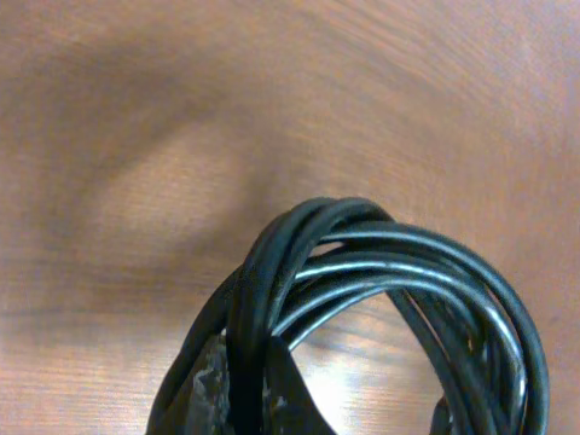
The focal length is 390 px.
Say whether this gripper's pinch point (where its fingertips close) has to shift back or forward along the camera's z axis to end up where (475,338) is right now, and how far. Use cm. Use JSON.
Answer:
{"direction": "forward", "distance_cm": 3.7}

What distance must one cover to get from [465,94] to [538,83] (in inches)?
3.09

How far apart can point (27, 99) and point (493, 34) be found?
0.924 ft

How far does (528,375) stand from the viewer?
13.0cm

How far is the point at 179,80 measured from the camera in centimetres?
16.8

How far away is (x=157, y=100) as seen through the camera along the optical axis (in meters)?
0.163

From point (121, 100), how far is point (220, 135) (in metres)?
0.045

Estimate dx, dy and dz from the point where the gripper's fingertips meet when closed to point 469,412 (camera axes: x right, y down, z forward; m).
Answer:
(0.066, 0.027, 0.033)

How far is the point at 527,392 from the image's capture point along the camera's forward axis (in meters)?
0.130

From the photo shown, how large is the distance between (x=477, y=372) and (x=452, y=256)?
39 millimetres

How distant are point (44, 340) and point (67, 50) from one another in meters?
0.113

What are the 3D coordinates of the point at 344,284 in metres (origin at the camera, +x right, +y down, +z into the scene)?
(0.015, 0.019, 0.112)

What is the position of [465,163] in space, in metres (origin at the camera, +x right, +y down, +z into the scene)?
(0.109, -0.034, 0.257)

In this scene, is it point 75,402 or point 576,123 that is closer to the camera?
point 75,402

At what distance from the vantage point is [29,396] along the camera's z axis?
0.137 m

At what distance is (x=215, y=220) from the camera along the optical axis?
0.175 m

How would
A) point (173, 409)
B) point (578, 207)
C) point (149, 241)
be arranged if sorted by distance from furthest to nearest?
point (578, 207), point (149, 241), point (173, 409)

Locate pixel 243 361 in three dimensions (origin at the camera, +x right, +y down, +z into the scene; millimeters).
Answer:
(-10, 32, 86)

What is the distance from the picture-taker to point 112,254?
0.153 m

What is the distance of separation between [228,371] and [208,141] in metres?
0.113

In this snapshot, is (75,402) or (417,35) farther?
(417,35)

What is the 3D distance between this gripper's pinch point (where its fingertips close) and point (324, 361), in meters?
0.116

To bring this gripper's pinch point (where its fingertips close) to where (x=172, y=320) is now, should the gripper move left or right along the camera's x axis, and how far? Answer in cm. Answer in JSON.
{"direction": "left", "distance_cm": 4.1}

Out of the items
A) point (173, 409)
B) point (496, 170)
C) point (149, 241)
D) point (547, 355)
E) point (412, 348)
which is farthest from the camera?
point (547, 355)

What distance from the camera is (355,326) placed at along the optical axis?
211 mm

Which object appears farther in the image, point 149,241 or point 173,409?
point 149,241

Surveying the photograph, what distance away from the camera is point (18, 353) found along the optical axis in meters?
0.135
